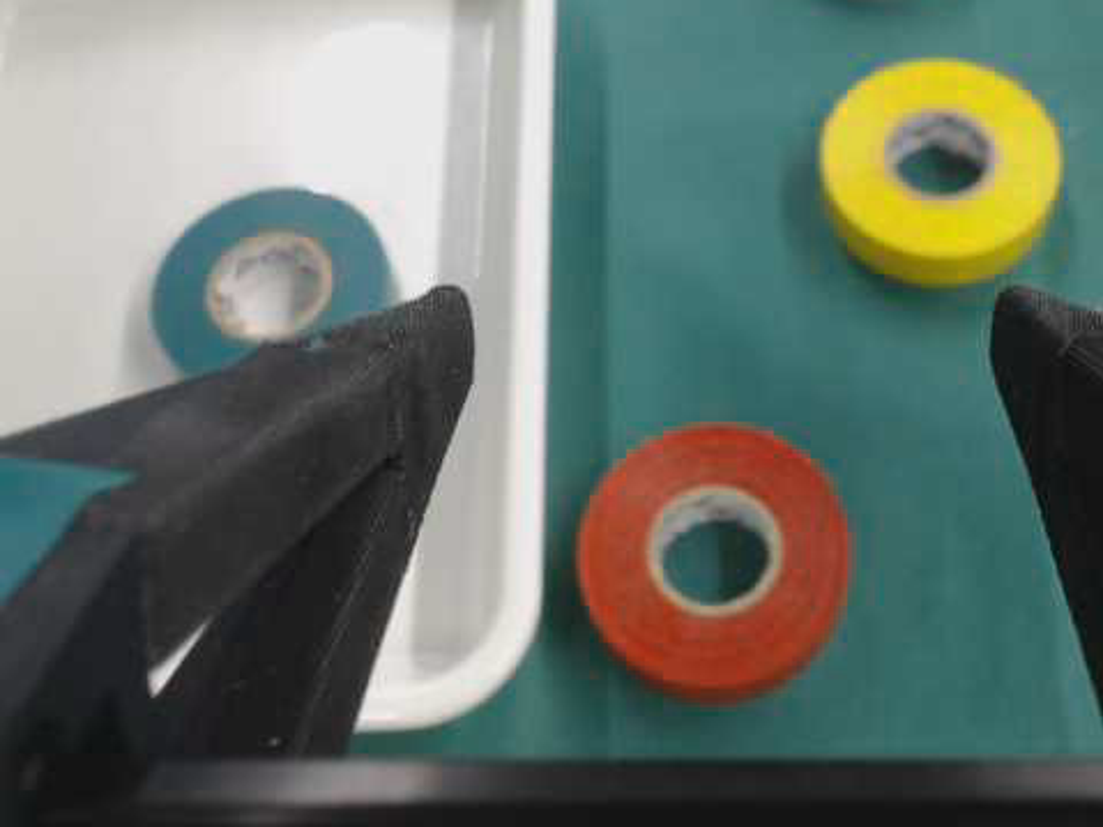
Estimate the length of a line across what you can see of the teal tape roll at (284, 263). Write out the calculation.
Actual size ≈ 6.9 cm
Opposite edges: (154, 311), (371, 230)
Size in the image = √((371 − 154)² + (311 − 230)²) = 232 px
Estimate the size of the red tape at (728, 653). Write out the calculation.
Actual size ≈ 7.5 cm
Opposite edges: (620, 657), (813, 463)
Size in the image = √((813 − 620)² + (657 − 463)²) = 274 px
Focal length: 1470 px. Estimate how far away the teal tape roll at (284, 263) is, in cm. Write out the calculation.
Depth = focal length × actual size ÷ size in the image = 1470 × 6.9 ÷ 232 = 43.7 cm
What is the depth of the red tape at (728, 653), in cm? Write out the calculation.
Depth = focal length × actual size ÷ size in the image = 1470 × 7.5 ÷ 274 = 40.2 cm
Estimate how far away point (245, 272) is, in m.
0.458
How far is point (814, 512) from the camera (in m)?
0.406
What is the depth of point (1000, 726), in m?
0.392
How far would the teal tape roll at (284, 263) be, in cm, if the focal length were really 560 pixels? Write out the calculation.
Depth = focal length × actual size ÷ size in the image = 560 × 6.9 ÷ 232 = 16.7 cm
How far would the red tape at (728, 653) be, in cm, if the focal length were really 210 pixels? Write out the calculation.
Depth = focal length × actual size ÷ size in the image = 210 × 7.5 ÷ 274 = 5.7 cm
